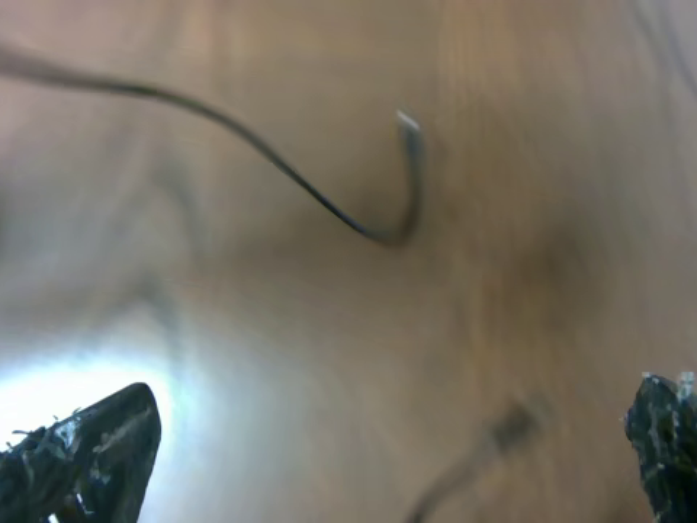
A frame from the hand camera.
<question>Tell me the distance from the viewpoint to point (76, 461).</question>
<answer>I'd say 0.074 metres.</answer>
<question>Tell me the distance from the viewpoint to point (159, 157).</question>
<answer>I'd say 0.367 metres.</answer>
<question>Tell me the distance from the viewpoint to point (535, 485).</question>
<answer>I'd say 0.294 metres.</answer>
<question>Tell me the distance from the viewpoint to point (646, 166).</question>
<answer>I'd say 0.398 metres.</answer>
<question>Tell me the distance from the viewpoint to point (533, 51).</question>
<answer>I'd say 0.439 metres.</answer>
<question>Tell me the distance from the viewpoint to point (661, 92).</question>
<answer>I'd say 0.433 metres.</answer>
